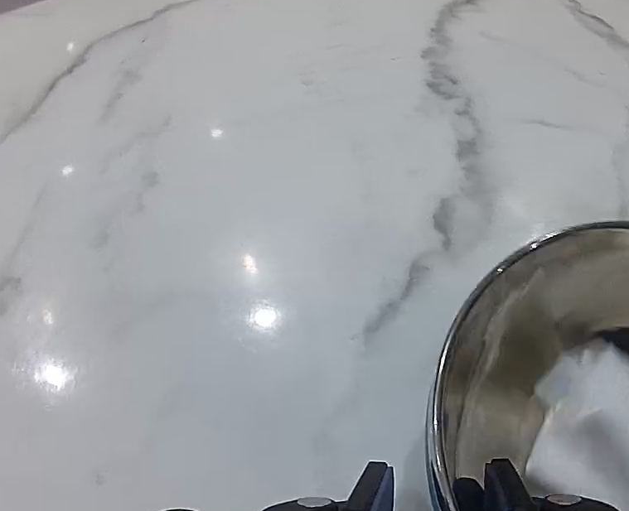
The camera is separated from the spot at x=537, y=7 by 14.8in.
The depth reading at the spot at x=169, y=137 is 11.2in.
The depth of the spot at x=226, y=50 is 13.1in.
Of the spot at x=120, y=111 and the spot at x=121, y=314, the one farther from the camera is the spot at x=120, y=111.
